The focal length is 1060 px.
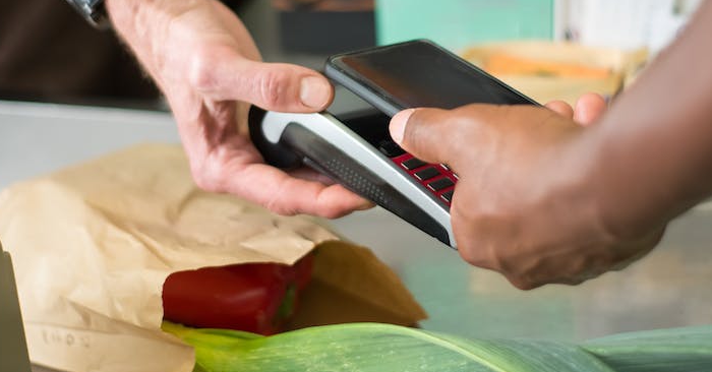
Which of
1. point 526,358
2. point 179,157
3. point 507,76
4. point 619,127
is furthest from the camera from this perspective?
point 507,76

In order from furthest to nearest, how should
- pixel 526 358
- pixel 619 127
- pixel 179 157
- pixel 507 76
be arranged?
pixel 507 76 > pixel 179 157 > pixel 526 358 > pixel 619 127

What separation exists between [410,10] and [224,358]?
65cm

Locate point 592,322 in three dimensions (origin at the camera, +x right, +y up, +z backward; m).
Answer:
(0.17, -0.10, -0.74)

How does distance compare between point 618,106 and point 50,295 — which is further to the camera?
point 50,295

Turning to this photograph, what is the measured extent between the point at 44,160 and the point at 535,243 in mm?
673

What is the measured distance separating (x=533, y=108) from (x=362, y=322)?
0.20 meters

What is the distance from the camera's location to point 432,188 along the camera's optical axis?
2.07 feet

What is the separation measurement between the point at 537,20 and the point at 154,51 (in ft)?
1.60

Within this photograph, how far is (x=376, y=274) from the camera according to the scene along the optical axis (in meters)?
0.74

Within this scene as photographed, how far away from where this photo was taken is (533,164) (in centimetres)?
49

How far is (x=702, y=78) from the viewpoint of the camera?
15.6 inches

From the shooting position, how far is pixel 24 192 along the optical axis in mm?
779

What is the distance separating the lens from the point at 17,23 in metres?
1.26

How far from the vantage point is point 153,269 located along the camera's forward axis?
0.67 meters

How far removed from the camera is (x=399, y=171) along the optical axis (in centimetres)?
65

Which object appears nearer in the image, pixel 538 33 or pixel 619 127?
pixel 619 127

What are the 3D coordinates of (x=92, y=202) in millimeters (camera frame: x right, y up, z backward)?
(-184, -11, -755)

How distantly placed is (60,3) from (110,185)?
554mm

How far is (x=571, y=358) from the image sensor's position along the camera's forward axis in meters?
0.53

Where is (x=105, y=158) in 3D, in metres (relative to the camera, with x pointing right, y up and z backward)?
(-0.20, 0.02, -0.85)

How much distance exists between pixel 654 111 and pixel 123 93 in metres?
1.10
